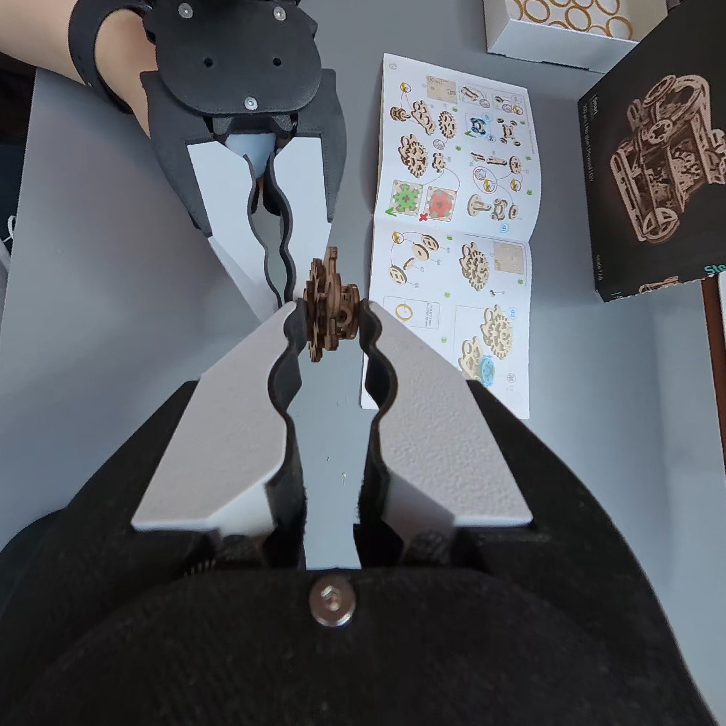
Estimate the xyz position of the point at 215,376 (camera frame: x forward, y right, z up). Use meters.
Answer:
(0.094, -0.038, -0.003)

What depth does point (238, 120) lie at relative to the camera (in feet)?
0.542

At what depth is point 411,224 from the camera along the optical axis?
309mm

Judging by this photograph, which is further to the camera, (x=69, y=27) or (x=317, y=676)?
(x=69, y=27)

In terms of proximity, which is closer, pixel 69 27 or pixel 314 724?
pixel 314 724

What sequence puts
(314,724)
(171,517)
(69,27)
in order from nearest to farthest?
(314,724) → (171,517) → (69,27)

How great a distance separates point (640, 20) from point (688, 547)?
0.501 m

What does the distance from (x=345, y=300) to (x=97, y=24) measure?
8.97 inches

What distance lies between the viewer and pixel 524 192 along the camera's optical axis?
1.050 ft

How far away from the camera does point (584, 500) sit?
2.82 inches

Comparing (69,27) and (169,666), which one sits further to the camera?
(69,27)

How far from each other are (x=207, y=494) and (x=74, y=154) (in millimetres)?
305

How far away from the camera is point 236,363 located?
0.322ft

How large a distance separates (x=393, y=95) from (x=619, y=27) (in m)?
0.275

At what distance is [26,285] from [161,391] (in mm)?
113

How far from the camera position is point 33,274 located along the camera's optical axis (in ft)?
0.772

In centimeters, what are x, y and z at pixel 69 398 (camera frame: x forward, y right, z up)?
(23.8, -19.5, -2.2)

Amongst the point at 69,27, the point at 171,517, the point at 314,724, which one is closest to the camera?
the point at 314,724

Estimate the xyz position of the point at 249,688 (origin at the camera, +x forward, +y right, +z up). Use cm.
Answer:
(4.5, -1.3, -3.6)

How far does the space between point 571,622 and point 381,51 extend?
1.320 feet

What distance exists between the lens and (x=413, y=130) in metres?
0.300

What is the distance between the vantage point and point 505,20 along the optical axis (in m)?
0.312

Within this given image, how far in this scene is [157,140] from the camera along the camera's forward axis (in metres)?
0.153
